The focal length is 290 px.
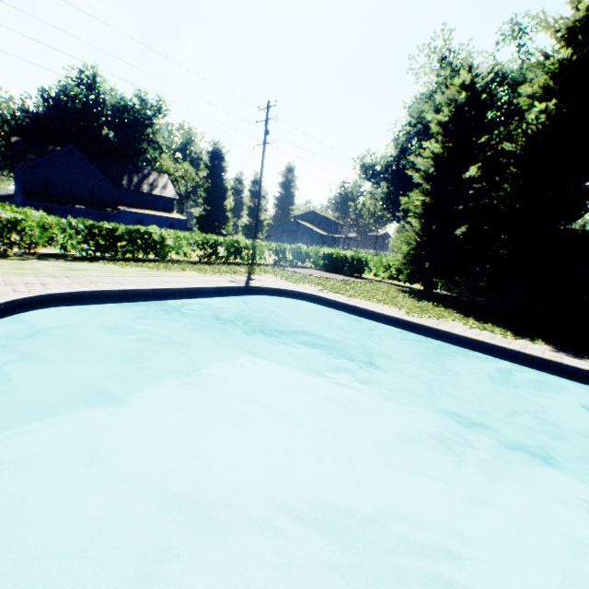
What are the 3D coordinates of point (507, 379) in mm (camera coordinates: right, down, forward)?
(5754, 2299, 7953)

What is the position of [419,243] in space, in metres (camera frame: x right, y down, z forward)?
(7.75, -3.17, 18.30)

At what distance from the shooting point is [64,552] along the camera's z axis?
429 centimetres

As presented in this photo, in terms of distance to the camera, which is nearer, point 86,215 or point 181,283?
point 181,283

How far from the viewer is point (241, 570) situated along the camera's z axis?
13.9 feet

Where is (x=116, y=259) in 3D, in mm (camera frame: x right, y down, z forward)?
(-9297, -1850, 15375)

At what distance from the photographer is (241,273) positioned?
15.6 meters

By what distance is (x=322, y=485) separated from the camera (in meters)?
5.95

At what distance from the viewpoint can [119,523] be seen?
4797mm

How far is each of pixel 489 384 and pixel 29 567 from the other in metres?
10.1

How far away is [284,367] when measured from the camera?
1185cm

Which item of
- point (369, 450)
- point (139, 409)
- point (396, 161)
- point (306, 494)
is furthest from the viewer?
point (396, 161)

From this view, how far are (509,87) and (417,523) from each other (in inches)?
1475

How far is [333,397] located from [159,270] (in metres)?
9.56

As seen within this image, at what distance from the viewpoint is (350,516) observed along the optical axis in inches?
208

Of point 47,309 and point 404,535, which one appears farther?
point 47,309

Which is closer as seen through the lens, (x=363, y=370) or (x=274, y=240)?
(x=363, y=370)

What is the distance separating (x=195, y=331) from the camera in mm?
11000

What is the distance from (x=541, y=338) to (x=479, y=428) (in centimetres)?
387

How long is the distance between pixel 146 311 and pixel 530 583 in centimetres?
1047

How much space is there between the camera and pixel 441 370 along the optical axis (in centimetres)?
909

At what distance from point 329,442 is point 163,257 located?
14100 millimetres

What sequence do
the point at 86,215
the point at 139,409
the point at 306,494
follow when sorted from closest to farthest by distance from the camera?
the point at 306,494, the point at 139,409, the point at 86,215
